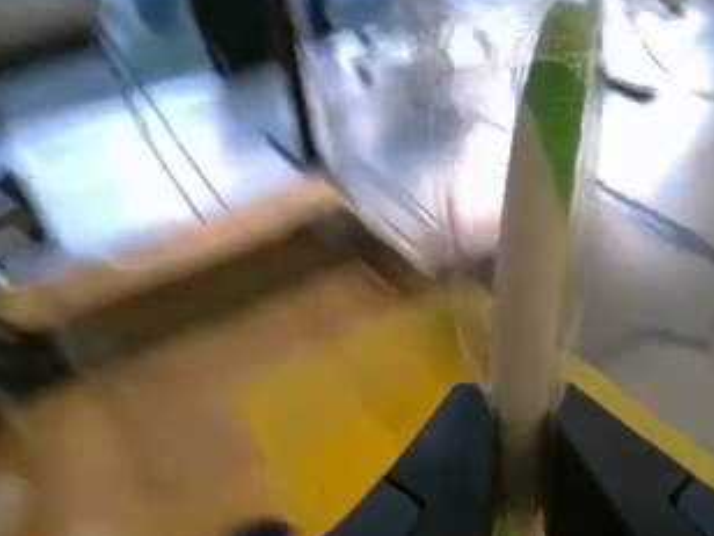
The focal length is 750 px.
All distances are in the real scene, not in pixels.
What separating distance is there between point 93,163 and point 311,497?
2723mm

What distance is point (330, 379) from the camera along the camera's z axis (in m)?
0.51

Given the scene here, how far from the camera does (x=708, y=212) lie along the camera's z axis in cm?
220.1

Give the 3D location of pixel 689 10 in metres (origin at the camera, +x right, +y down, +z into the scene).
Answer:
(1.746, -1.353, 3.771)

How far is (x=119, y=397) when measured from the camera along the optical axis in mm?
586

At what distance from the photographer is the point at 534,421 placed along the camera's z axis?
9.2 centimetres

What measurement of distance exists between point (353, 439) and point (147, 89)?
3.35 metres

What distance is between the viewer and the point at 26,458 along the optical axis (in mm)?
547

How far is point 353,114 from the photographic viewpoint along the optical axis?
3178 millimetres

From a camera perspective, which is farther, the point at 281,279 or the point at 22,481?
the point at 281,279

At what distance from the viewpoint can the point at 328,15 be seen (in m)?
3.69

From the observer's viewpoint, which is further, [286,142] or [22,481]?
[286,142]

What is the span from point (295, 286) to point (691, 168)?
216.6cm

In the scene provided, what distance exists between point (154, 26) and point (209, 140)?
0.97 metres

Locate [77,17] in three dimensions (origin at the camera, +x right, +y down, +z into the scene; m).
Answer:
(-0.351, -0.319, 1.011)

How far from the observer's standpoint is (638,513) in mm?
63

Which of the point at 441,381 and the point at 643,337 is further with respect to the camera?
the point at 643,337

